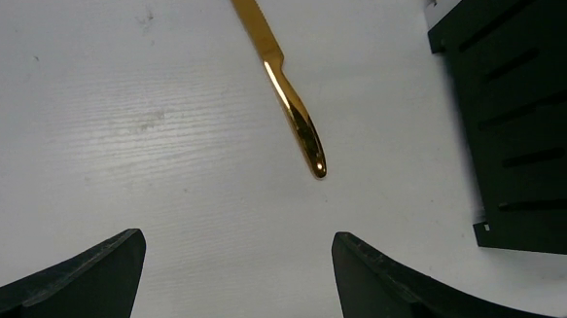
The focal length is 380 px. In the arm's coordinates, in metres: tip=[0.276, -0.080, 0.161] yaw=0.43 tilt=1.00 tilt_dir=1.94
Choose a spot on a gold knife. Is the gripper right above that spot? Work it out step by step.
Gold knife: pixel (248, 10)
Going straight down, the gripper lands at: (226, 239)
Error right in the image ≈ 0.016 m
Error up in the image ≈ 0.186 m
Image right, in the arm's axes = (cos(yaw), sin(yaw)) = (cos(0.43), sin(0.43)) = (0.909, 0.417)
Image up, in the arm's axes = (-sin(yaw), cos(yaw)) = (-0.417, 0.909)
Move = error right × image right + error up × image up = 0.016 × (0.909, 0.417) + 0.186 × (-0.417, 0.909) = (-0.063, 0.176) m
Target = tip + move = (0.276, -0.080) + (-0.063, 0.176) = (0.213, 0.096) m
Length of the move = √((-0.063)² + 0.176²) = 0.187 m
Lined up (within 0.02 m)? 0.187 ≥ 0.02, so no
